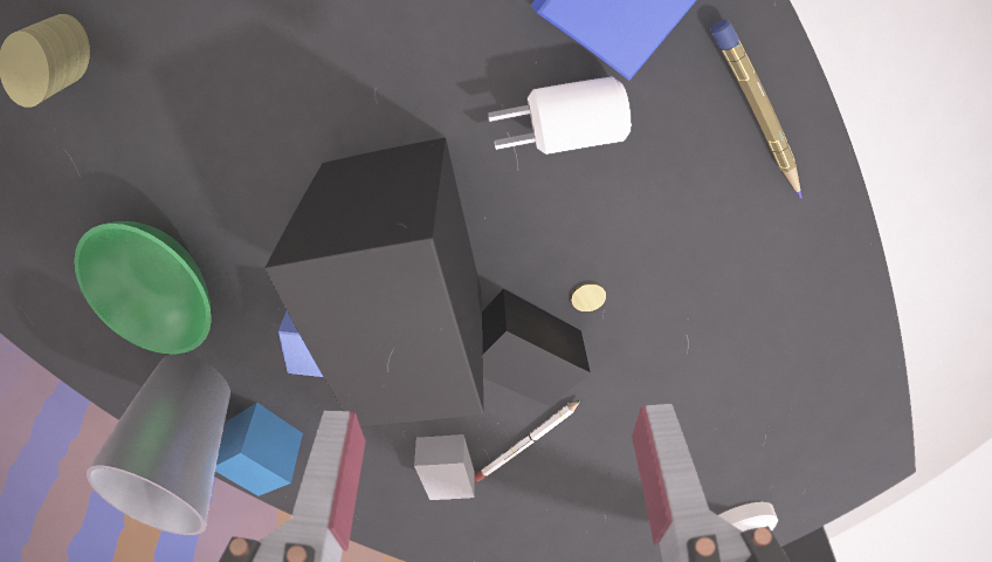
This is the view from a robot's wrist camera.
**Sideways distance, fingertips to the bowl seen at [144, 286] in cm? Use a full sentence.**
Lining my fingers up with the bowl seen at [144, 286] takes a sideways move of 21 cm left.

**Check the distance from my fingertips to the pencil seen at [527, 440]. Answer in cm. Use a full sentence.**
The distance separating the pencil seen at [527, 440] from the fingertips is 22 cm.

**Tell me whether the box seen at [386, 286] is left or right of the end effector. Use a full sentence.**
To center on the box seen at [386, 286], the arm must translate left.

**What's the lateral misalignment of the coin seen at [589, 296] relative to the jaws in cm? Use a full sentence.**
In the left-right direction, the coin seen at [589, 296] is displaced from the claw by 5 cm right.

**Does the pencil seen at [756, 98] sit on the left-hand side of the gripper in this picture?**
no

